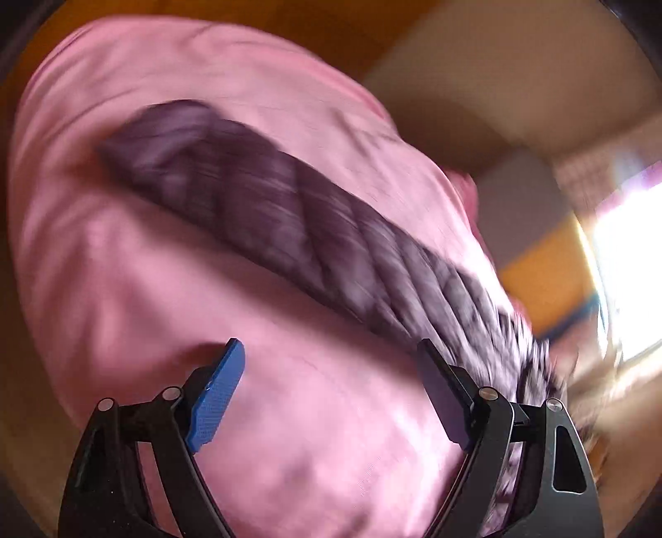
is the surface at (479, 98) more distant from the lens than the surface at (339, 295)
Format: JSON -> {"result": true}
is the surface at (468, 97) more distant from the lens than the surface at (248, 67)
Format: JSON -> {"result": true}
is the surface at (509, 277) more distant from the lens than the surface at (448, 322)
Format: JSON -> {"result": true}
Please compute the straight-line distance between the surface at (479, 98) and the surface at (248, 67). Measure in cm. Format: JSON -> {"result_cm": 118.1}
